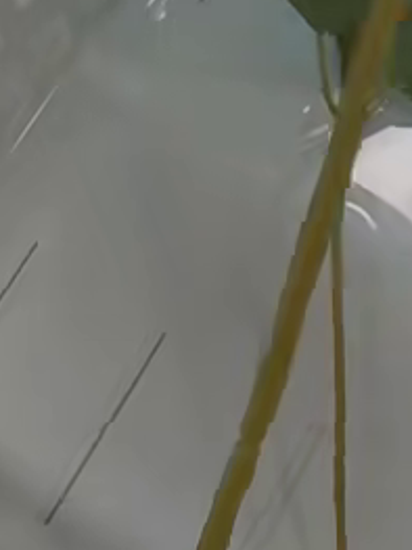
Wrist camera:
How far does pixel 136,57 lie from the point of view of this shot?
0.284 meters
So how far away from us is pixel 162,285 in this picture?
0.272 meters
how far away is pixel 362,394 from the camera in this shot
0.273 meters
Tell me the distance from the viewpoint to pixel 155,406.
0.265 meters
